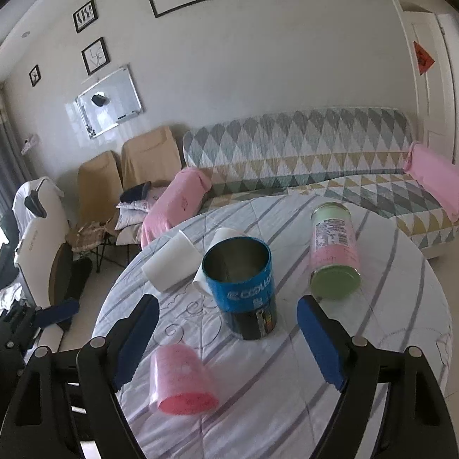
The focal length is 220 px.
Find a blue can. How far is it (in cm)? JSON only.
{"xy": [237, 265], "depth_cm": 23.0}
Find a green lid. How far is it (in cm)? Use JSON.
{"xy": [337, 281], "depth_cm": 22.6}
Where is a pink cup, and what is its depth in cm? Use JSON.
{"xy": [180, 383], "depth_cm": 16.1}
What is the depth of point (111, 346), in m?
0.07
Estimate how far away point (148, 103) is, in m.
1.27
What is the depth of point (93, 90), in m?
1.17
